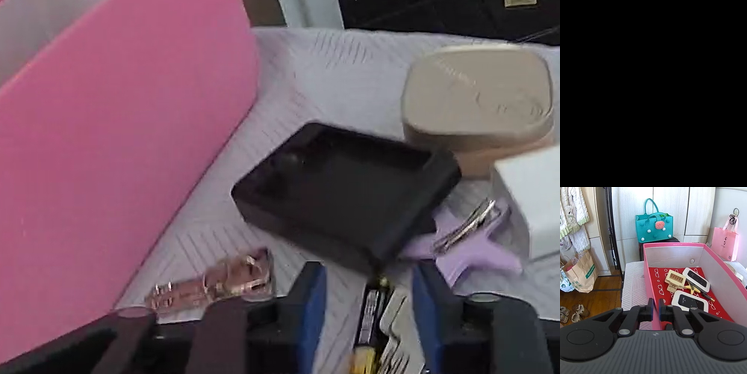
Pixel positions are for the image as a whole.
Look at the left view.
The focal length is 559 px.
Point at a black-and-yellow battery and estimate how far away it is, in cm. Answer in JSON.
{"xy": [368, 332], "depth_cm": 19.2}
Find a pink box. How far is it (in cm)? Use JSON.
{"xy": [36, 171], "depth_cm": 18.8}
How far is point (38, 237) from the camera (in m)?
0.189
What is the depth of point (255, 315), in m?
0.094
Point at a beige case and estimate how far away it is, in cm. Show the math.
Location: (478, 104)
Edge pixels: (400, 111), (554, 111)
Span in pixels = 554 - 400 = 154 px
Physical span ≈ 7.0 cm
Depth = focal length · physical span / span in pixels = 559 · 7.0 / 154 = 25.4 cm
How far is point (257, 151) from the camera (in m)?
0.297
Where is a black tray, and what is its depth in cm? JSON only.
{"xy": [345, 201], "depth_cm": 23.1}
